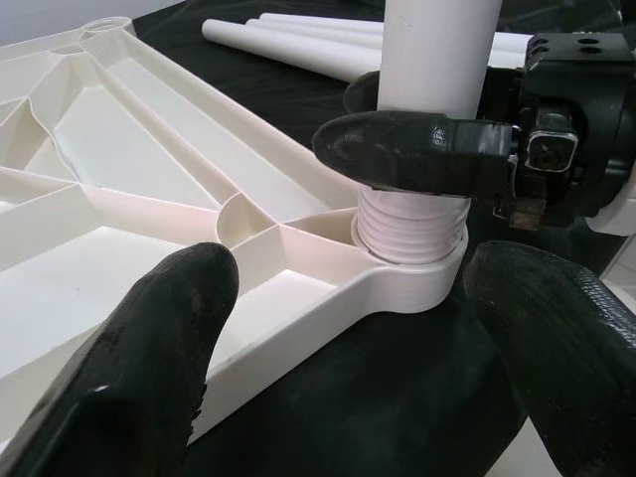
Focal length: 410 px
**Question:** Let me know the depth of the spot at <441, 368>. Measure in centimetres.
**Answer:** Around 17.2 centimetres.

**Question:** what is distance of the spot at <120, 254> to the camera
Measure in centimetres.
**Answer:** Around 21.5 centimetres.

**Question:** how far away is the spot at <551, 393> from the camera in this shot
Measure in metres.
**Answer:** Around 0.071 metres.

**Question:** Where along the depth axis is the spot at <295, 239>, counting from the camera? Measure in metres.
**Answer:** Around 0.183 metres.

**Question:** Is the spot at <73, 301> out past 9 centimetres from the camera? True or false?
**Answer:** True.

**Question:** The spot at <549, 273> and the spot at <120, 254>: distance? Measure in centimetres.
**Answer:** Around 20.7 centimetres.

